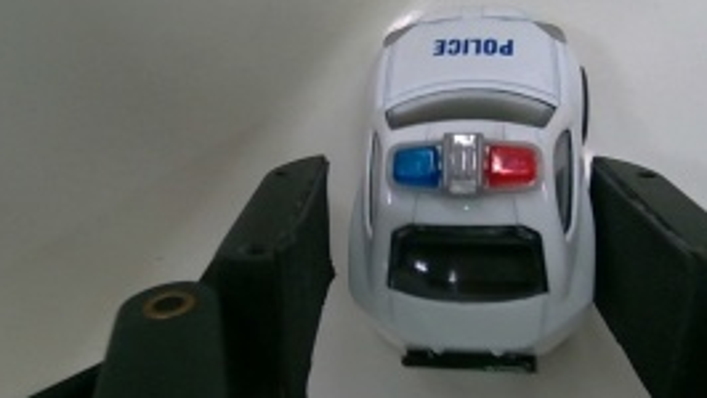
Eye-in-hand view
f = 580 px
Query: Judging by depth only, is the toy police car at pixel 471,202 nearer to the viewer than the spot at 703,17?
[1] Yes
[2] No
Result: 1
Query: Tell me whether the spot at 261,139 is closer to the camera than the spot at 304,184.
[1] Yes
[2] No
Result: 2
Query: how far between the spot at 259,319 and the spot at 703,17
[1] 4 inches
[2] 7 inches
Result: 1
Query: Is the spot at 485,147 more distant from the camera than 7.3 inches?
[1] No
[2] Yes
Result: 1
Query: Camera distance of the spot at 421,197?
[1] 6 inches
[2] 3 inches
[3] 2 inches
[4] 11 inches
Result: 2
